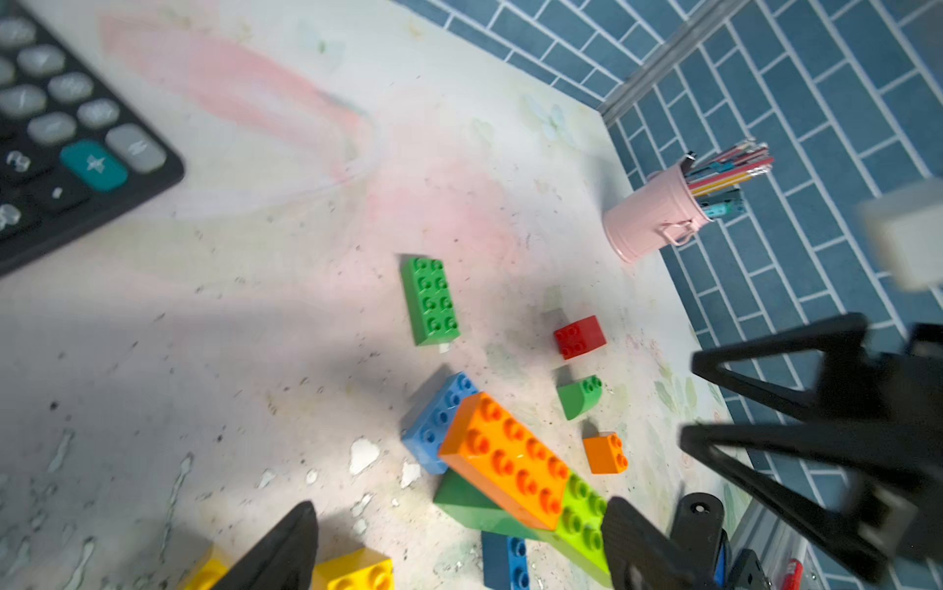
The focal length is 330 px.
Is the long blue brick at pixel column 424, row 437 beyond where the jaws end up after a 0.05 m advance along their pointing direction?
yes

Could you tell me how far to the left or right the green brick at pixel column 424, row 273 is from the fingers? No need to be exact.
0.03 m to the left

what depth is the green brick at pixel column 424, row 273 at
No need to be exact.
0.26 m

If you want to line up with the long blue brick at pixel column 424, row 437, is it a left or a right move?
left

